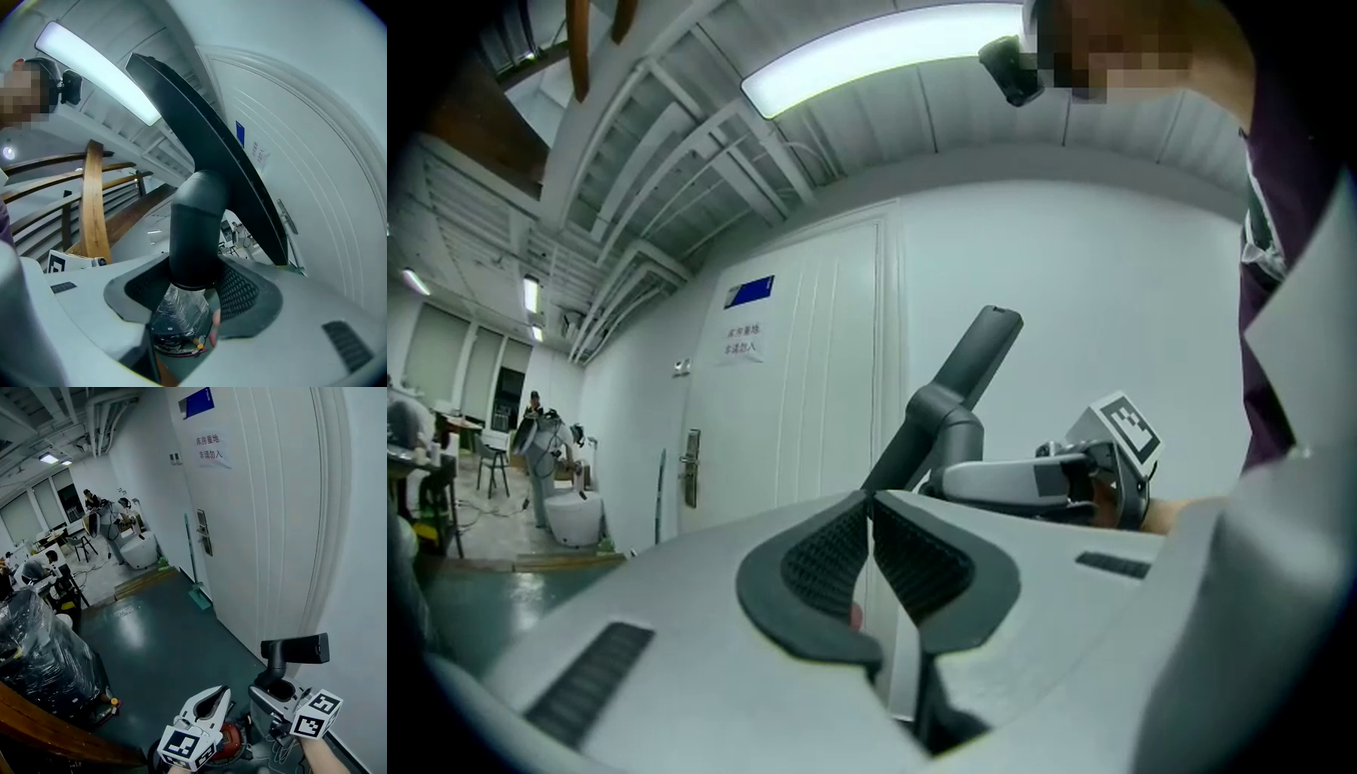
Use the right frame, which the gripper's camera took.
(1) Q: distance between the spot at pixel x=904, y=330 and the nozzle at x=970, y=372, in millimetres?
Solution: 506 millimetres
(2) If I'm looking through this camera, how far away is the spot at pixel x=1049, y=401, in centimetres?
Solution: 51.8 centimetres
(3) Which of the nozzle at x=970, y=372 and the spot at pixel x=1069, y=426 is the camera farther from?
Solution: The spot at pixel x=1069, y=426
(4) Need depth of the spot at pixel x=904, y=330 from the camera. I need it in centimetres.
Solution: 69.4 centimetres
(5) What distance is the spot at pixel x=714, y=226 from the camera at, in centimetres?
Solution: 129.0 centimetres
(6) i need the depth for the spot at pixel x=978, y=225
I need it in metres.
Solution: 0.705 metres
